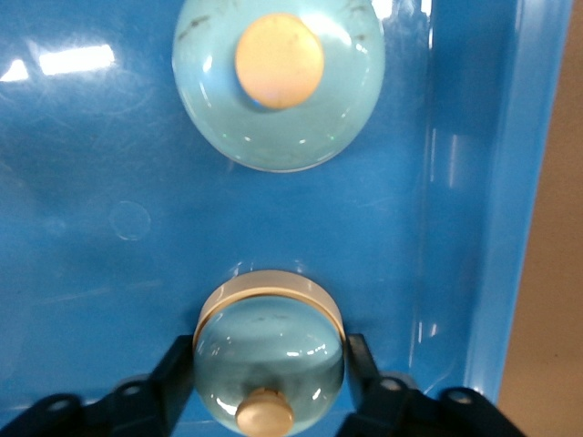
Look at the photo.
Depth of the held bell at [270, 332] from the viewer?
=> Approximately 12.2 cm.
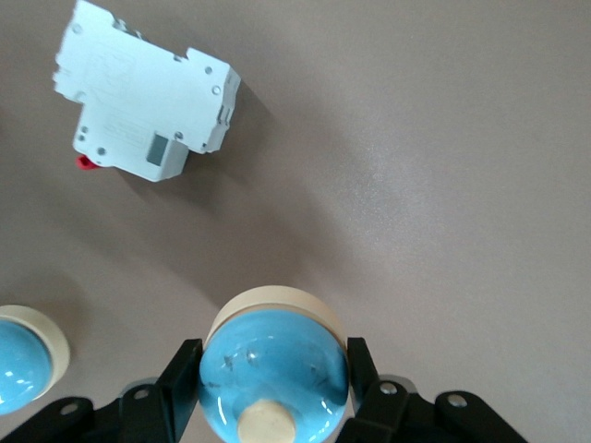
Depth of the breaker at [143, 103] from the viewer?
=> Approximately 16.9 cm.
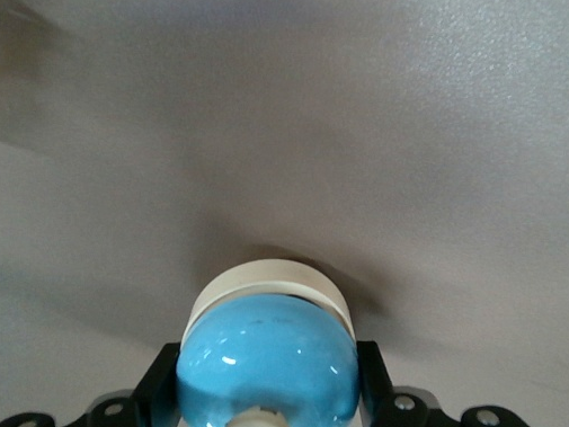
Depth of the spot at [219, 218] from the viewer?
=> Approximately 15.0 cm.
